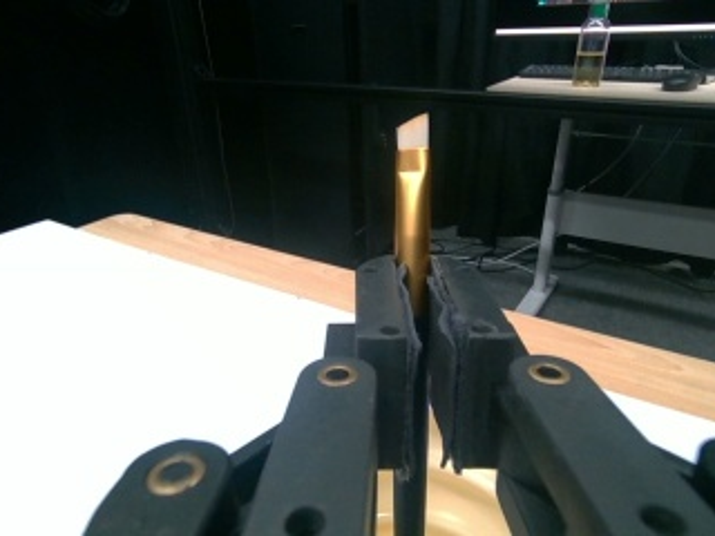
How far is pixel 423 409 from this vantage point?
0.092 metres

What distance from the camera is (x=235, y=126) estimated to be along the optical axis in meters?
1.515

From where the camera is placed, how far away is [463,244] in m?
2.088

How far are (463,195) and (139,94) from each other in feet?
4.173

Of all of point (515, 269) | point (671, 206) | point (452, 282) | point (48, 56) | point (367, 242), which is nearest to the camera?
point (452, 282)

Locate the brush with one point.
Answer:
(412, 206)

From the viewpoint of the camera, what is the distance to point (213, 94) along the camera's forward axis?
139.6 cm

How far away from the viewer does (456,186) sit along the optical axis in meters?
2.039

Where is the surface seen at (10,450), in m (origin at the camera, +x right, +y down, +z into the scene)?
(-0.198, 0.104, 0.281)

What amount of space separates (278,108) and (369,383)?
1.578 metres

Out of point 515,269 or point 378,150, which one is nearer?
point 378,150

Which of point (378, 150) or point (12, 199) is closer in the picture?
point (12, 199)

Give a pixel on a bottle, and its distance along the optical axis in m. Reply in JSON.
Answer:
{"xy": [593, 50], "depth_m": 1.097}

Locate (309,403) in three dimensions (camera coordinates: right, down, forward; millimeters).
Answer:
(-6, 18, 65)

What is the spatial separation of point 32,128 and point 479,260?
59.93 inches

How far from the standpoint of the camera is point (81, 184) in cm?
126.5

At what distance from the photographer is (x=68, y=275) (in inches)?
18.57

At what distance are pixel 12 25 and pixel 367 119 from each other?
0.883 m

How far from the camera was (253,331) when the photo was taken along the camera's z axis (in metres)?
0.382
